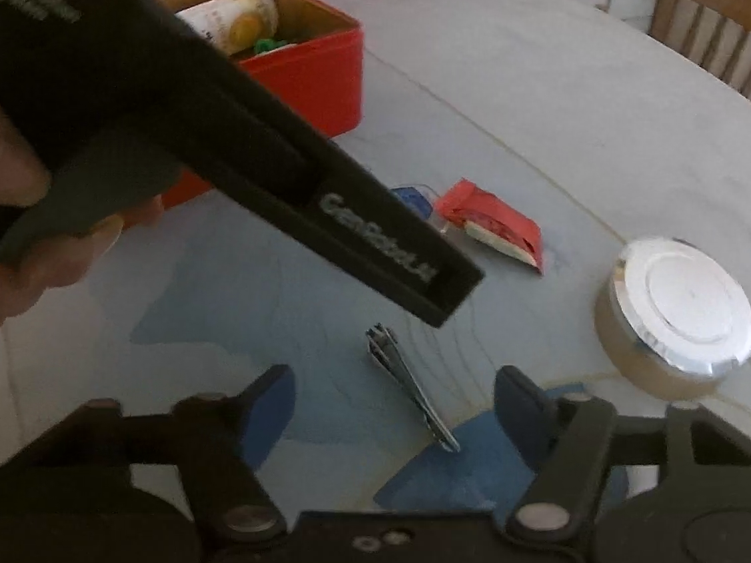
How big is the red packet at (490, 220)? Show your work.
Physical size: about 5.4 cm
Opposite edges: (447, 192), (542, 255)
Apparent size = sqrt((542 - 447)^2 + (255 - 192)^2) = 114 px
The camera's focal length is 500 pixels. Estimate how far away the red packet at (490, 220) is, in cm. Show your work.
Depth = focal length * physical size / apparent size = 500 * 5.4 / 114 = 23.7 cm
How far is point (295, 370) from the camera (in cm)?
18.7
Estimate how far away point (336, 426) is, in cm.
17.2
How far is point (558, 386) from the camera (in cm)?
18.9
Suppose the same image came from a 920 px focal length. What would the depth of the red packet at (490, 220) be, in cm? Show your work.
Depth = focal length * physical size / apparent size = 920 * 5.4 / 114 = 43.6 cm
